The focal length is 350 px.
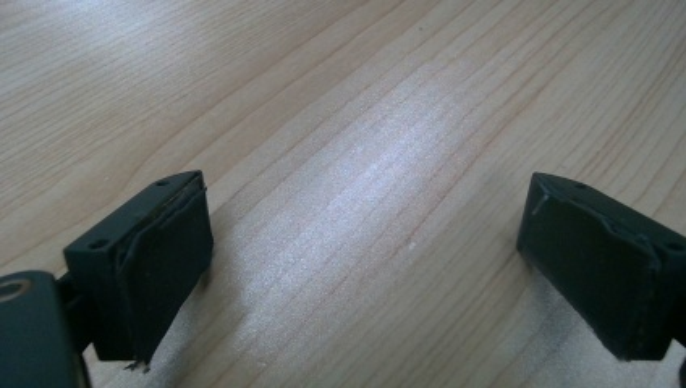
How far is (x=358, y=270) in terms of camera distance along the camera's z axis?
0.100m

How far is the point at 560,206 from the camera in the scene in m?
0.071

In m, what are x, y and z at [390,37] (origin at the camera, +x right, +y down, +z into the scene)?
(0.018, -0.060, 0.135)

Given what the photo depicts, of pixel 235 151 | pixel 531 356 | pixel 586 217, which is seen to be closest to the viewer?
pixel 586 217

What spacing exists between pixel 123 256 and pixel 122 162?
0.064 m

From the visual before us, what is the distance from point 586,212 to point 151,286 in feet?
0.272

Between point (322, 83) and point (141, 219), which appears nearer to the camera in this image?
point (141, 219)

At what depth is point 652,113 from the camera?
0.124 meters

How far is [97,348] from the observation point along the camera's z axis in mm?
62

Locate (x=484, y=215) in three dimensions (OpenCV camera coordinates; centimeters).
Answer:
(4.3, 0.7, 10.7)

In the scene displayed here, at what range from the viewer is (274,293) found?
0.318 feet

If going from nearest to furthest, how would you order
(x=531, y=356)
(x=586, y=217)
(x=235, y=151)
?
(x=586, y=217) → (x=531, y=356) → (x=235, y=151)

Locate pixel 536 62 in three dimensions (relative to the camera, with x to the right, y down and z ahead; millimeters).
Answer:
(73, -50, 132)

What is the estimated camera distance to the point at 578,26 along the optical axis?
140 millimetres

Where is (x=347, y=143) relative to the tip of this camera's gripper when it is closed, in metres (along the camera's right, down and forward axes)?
(-0.009, -0.019, 0.004)

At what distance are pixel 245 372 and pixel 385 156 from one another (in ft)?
0.244

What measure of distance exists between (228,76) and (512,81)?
0.338ft

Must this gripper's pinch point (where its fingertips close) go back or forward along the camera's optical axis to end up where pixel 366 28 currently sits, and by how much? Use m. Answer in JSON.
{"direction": "forward", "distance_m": 0.025}

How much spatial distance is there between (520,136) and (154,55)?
13.4cm

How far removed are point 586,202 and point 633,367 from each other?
5.5 cm

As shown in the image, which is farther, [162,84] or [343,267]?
[162,84]

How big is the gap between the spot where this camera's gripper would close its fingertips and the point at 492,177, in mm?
39

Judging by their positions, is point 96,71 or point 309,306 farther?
point 96,71

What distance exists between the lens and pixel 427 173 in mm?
112

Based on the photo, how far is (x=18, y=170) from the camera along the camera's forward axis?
0.109 m

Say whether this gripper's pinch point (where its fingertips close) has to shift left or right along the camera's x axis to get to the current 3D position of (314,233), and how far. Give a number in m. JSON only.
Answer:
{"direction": "left", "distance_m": 0.018}

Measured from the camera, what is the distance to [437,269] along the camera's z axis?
0.330 feet
